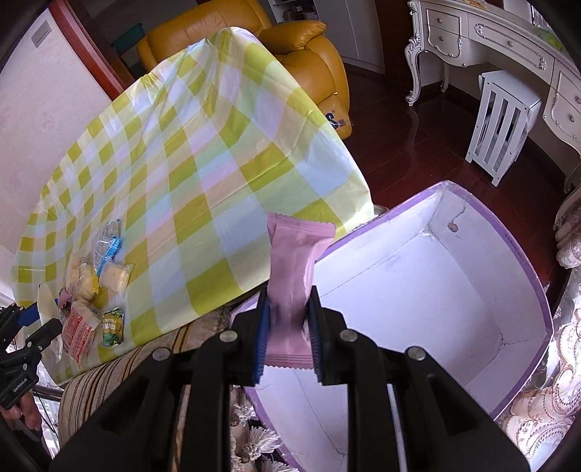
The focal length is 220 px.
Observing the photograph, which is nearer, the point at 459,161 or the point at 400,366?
the point at 400,366

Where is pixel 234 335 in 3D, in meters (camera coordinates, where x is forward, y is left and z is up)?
(0.077, 0.021, -0.037)

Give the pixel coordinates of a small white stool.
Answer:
(505, 120)

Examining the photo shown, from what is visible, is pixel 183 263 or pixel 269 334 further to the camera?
pixel 183 263

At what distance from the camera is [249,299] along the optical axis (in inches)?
8.59

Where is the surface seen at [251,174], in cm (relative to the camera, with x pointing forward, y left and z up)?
(26.4, 4.7, 8.0)

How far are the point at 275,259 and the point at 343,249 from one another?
0.133 metres

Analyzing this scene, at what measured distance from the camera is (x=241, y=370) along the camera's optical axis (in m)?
0.065

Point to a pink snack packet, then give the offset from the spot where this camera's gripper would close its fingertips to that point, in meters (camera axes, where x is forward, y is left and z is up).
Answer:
[292, 276], offset (-0.018, 0.000, 0.018)

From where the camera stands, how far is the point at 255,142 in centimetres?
28.0

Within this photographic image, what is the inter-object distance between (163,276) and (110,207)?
313 mm

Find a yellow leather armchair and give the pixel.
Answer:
[291, 40]

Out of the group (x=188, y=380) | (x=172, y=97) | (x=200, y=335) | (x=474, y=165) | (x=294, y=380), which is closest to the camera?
(x=188, y=380)

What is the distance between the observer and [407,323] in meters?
0.256

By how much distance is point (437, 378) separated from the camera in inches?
1.94

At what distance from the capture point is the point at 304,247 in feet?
0.375

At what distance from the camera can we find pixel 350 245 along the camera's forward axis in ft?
0.754

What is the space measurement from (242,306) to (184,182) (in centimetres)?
21.1

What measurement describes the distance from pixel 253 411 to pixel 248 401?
0.035ft

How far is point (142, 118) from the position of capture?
1.463 feet
